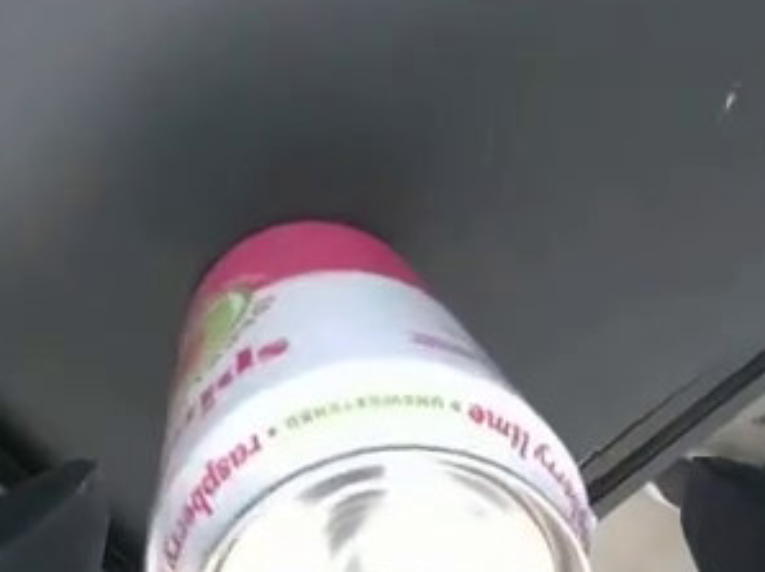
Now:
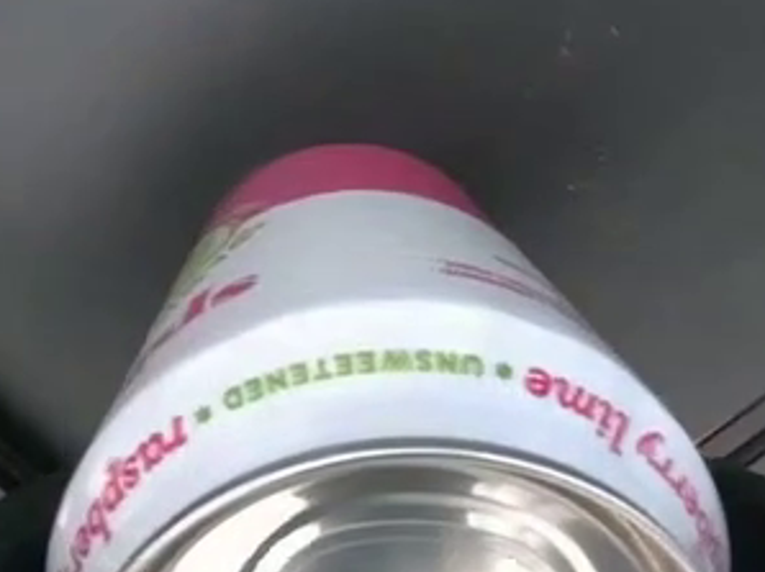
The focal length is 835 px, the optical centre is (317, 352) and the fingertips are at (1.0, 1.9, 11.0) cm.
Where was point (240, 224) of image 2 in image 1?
[251, 293]
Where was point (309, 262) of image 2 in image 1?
[323, 331]
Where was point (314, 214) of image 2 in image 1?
[313, 291]
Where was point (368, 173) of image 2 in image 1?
[345, 251]
